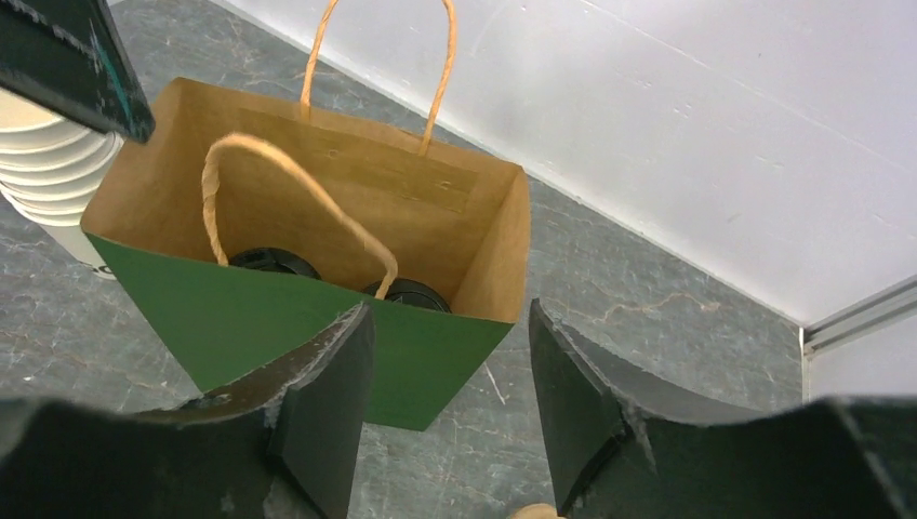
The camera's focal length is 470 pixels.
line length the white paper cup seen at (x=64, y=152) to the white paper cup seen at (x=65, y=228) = 87 mm
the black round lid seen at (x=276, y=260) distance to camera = 372 mm
